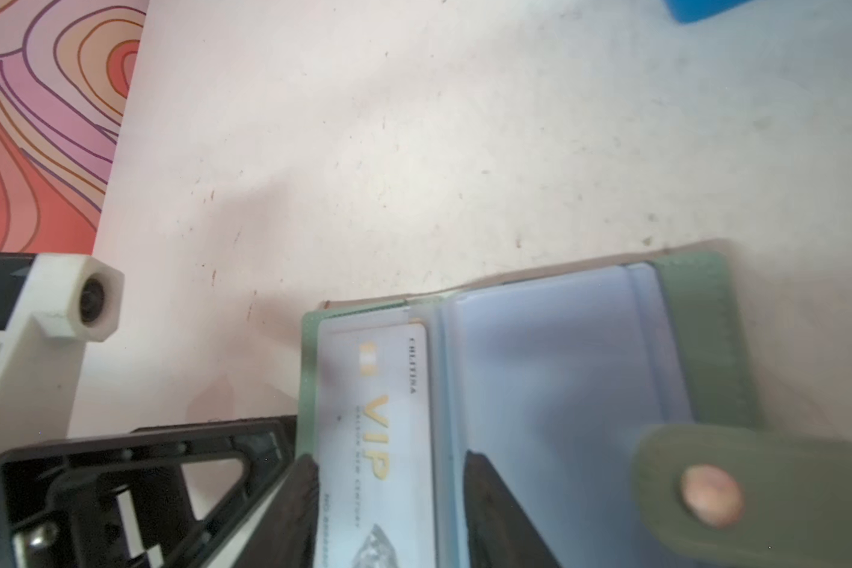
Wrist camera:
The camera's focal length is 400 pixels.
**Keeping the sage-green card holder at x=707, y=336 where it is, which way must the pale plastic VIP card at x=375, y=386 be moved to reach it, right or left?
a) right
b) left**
a

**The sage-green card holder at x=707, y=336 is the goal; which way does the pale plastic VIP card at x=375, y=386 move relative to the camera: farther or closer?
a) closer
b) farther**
a

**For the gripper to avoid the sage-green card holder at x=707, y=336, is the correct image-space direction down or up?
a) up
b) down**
b

